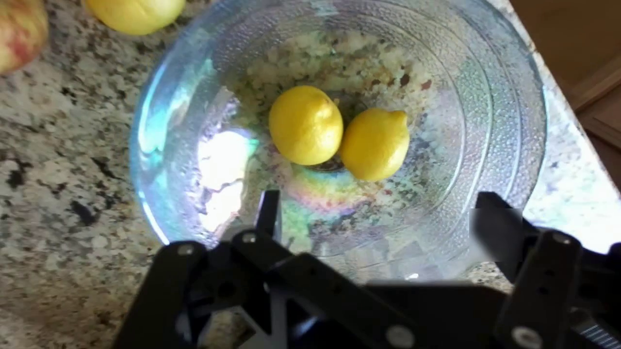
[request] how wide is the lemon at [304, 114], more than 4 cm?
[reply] yes
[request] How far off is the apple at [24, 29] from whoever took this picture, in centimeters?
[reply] The range from the camera to the apple at [24, 29] is 23.3 cm.
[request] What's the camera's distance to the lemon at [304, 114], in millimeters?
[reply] The lemon at [304, 114] lies at roughly 275 mm from the camera.
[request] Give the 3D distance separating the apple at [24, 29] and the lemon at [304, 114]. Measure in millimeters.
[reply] The straight-line distance between the apple at [24, 29] and the lemon at [304, 114] is 193 mm.
